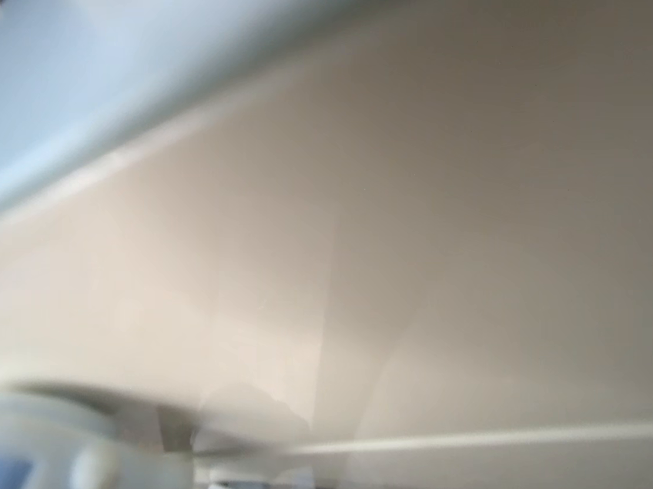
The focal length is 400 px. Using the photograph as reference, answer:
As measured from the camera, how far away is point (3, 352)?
4.4 cm

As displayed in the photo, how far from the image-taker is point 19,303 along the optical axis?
0.038 m

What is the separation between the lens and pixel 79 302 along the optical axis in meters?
0.039

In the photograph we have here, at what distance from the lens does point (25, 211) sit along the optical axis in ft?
0.104

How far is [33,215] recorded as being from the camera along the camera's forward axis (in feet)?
0.105
